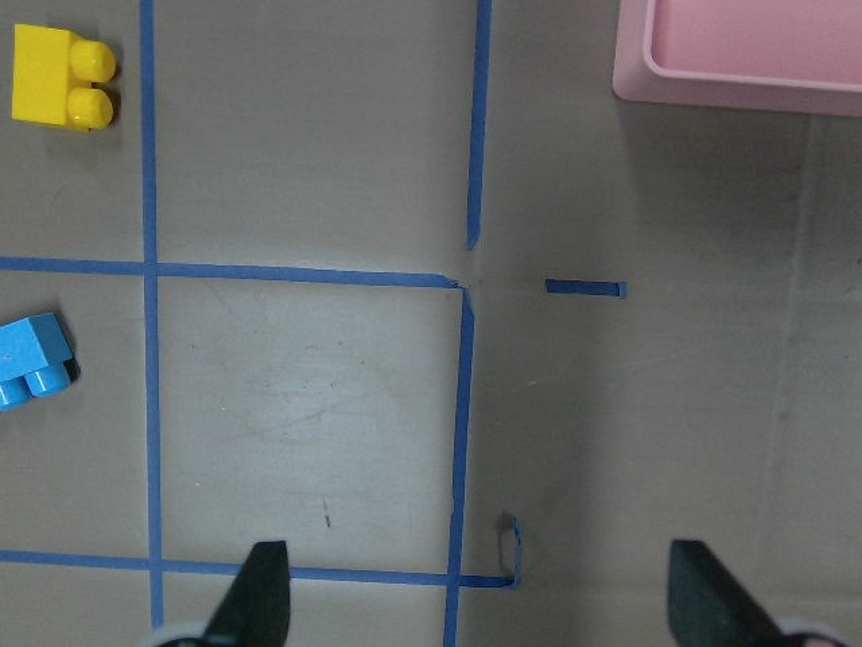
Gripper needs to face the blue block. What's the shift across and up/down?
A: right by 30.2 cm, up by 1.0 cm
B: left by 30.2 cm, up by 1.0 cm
B: left by 30.2 cm, up by 1.0 cm
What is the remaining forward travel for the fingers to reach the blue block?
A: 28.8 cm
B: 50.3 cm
A: 28.8 cm
